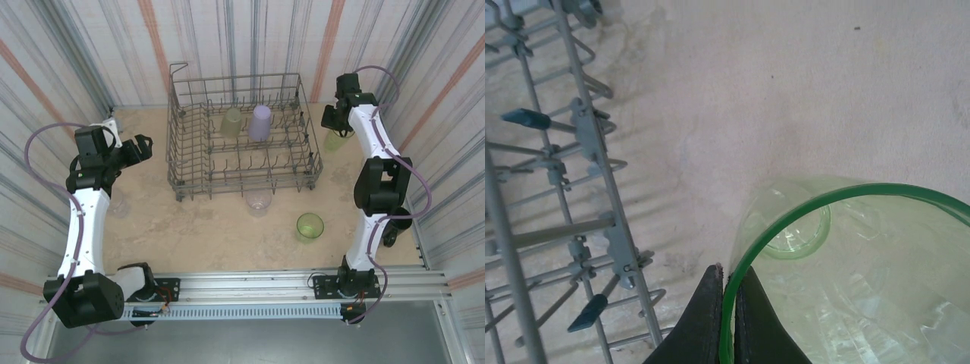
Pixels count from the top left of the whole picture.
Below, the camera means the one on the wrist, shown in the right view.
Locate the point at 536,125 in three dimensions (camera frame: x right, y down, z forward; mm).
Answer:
(-96, -28, 151)

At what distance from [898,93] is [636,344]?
0.989 ft

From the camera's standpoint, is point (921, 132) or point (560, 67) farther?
point (560, 67)

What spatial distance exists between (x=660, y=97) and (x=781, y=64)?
0.11 m

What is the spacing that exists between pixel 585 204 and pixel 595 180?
0.075 ft

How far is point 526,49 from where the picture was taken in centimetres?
23.7

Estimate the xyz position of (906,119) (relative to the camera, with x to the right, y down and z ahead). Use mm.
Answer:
(144, -48, 235)

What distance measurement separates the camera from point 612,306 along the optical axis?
25.7cm

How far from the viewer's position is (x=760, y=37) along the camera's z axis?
0.831 feet

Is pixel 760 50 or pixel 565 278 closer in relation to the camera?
pixel 565 278

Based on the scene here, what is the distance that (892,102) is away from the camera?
0.24 meters

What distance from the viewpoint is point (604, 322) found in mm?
260

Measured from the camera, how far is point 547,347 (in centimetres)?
26.6

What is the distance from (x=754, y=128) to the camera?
251mm

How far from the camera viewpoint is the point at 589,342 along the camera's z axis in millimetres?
261

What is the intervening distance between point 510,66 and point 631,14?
126 mm
